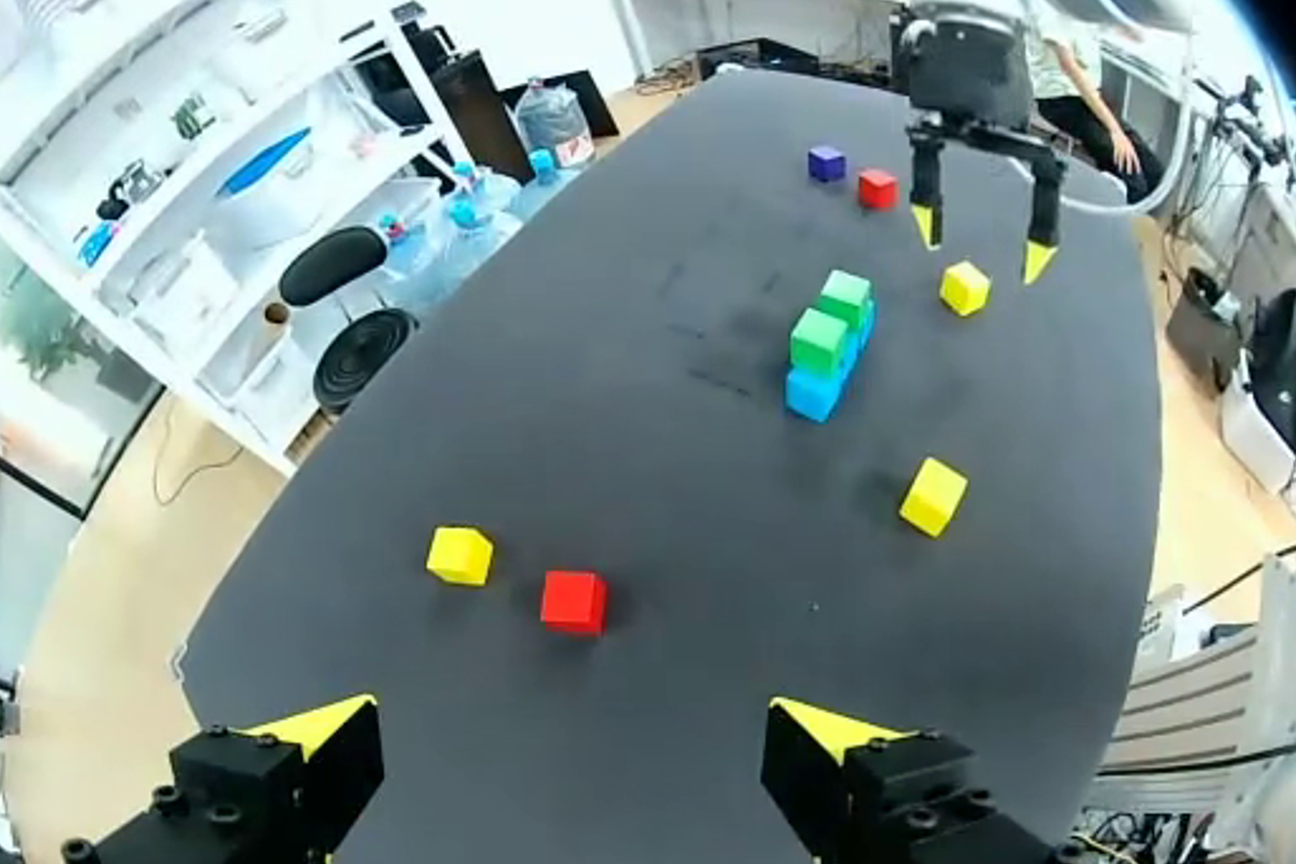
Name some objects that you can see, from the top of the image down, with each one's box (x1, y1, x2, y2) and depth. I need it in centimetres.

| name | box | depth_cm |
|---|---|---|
| clear plastic water jug | [515, 78, 594, 169] | 166.8 |
| white shelf | [182, 129, 440, 376] | 130.6 |
| purple cube | [808, 147, 846, 182] | 42.1 |
| clear plastic water jug | [510, 149, 579, 222] | 123.2 |
| red cube | [859, 169, 897, 210] | 38.3 |
| black stool | [278, 227, 417, 417] | 121.4 |
| yellow cube | [940, 260, 990, 318] | 30.7 |
| green cube | [816, 270, 872, 333] | 30.1 |
| green cube | [791, 308, 849, 376] | 29.5 |
| blue cube | [786, 369, 844, 424] | 32.1 |
| yellow cube | [899, 457, 968, 538] | 25.9 |
| yellow cube | [427, 528, 493, 586] | 34.2 |
| red cube | [541, 571, 606, 634] | 30.4 |

